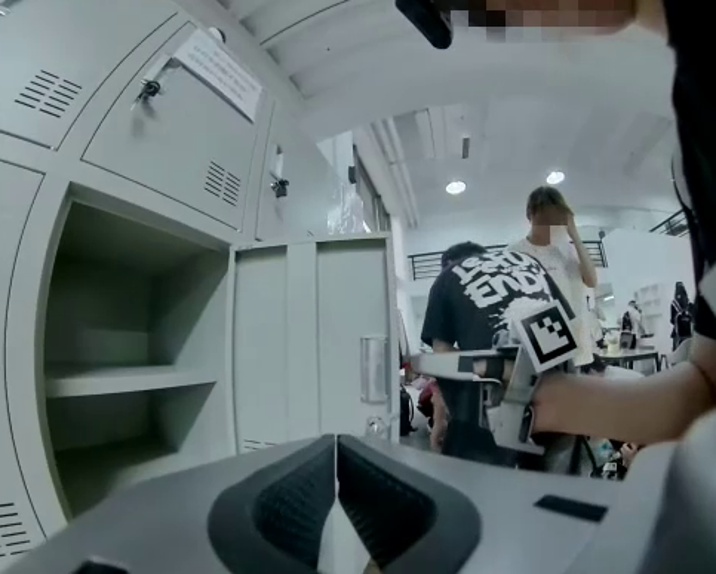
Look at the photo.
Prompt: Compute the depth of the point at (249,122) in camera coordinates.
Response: 40.3 centimetres

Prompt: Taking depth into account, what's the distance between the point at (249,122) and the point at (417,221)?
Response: 644.0 centimetres

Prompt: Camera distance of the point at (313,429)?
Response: 27.1 centimetres

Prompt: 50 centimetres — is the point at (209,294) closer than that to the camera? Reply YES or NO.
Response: YES

